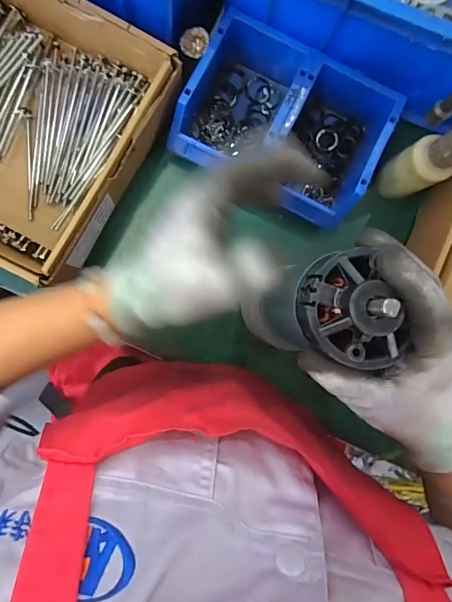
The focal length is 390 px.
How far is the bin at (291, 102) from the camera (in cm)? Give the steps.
Edge pixels: (190, 75), (376, 169)
Real span: about 23.5 cm
Span in pixels = sqrt((376 - 190)^2 + (169 - 75)^2) = 208 px
Depth = focal length * real span / span in pixels = 390 * 23.5 / 208 = 44.1 cm
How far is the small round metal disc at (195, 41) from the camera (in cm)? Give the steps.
Edge pixels: (195, 26), (195, 59)
Real span: about 3.6 cm
Span in pixels = 59 - 26 = 33 px
Depth = focal length * real span / span in pixels = 390 * 3.6 / 33 = 42.5 cm
